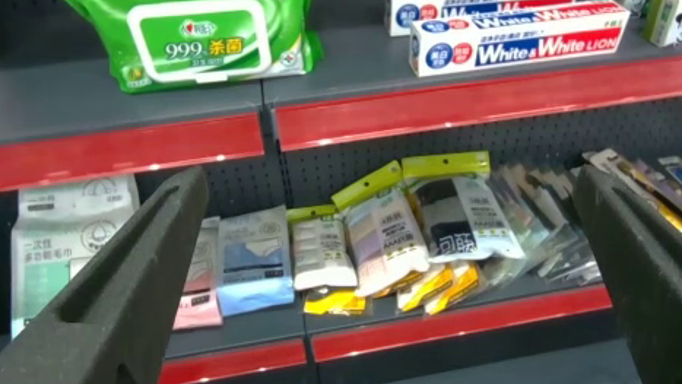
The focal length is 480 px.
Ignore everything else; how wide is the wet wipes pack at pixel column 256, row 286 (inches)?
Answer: 4.3 in
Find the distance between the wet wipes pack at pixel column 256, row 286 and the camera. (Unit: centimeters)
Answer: 73.6 cm
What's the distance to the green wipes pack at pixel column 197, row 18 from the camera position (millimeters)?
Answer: 411 mm
